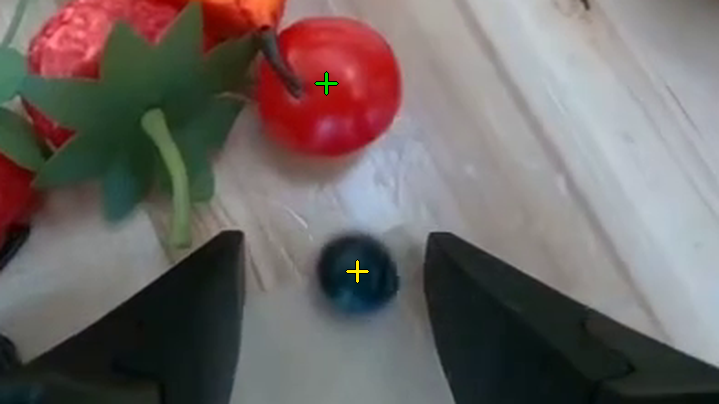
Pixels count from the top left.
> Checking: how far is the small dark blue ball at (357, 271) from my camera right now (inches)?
4.2 inches
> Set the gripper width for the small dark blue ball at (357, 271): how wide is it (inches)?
0.6 inches
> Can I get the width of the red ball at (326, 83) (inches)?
1.0 inches
